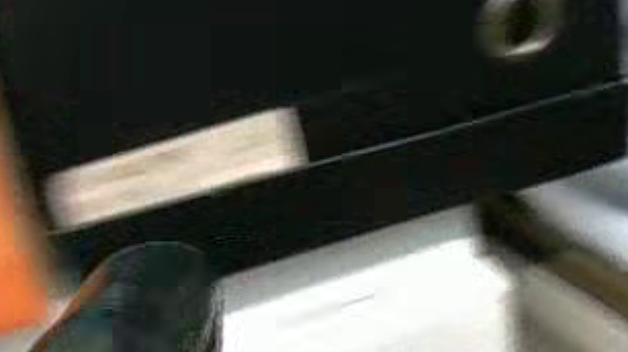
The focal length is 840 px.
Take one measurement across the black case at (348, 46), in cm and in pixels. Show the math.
Physical span ~ 19.3 cm
Endpoints: (3, 92), (616, 12)
Span in the image = sqrt((616 - 3)**2 + (92 - 12)**2) = 618 px
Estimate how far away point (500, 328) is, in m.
0.318
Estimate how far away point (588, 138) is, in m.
0.302
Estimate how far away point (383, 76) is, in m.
0.262
